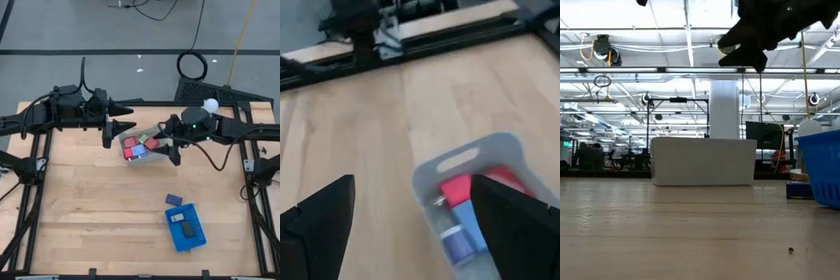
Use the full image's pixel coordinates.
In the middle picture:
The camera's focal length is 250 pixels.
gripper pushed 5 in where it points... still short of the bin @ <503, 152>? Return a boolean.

True

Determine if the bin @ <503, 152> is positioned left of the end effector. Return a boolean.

False

